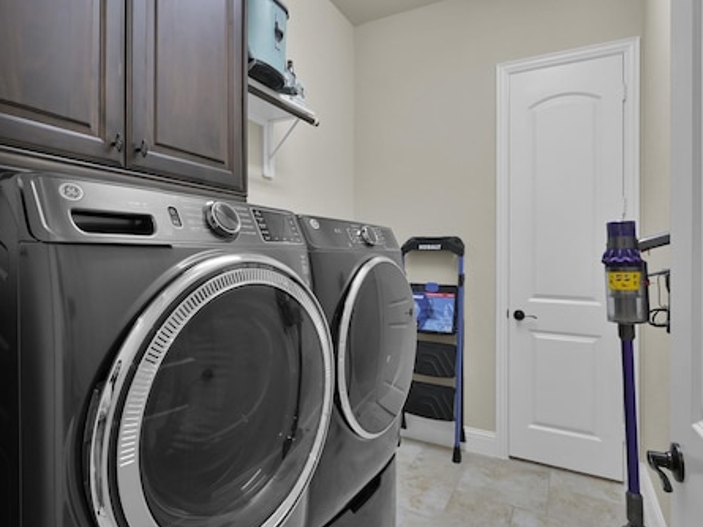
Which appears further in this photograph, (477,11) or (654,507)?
(477,11)

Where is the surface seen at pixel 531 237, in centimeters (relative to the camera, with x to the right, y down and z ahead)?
(110, -15, 263)

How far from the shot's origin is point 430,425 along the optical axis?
2813 mm

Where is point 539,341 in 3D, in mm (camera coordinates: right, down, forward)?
(1140, 484, 2587)

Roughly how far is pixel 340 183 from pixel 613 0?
74.2 inches

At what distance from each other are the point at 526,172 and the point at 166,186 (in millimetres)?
2169

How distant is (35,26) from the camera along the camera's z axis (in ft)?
3.16

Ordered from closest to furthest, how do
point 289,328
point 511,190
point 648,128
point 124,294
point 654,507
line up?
1. point 124,294
2. point 289,328
3. point 654,507
4. point 648,128
5. point 511,190

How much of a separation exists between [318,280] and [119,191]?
24.2 inches

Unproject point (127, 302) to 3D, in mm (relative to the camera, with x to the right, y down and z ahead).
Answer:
(-366, 64, 668)

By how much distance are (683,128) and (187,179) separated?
1250mm

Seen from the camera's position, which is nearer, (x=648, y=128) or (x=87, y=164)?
(x=87, y=164)

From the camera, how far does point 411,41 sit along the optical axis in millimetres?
3061

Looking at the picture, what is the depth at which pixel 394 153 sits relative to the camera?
3120 millimetres

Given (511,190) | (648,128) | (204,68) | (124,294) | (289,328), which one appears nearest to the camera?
(124,294)

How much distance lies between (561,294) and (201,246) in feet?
7.61

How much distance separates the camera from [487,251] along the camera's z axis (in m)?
2.77

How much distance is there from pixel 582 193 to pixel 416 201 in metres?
1.02

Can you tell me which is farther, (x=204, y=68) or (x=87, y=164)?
(x=204, y=68)

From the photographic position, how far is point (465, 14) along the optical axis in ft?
9.48

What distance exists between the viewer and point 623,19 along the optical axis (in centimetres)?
248

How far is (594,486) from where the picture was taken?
2304 millimetres

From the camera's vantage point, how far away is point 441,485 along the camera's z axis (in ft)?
7.50
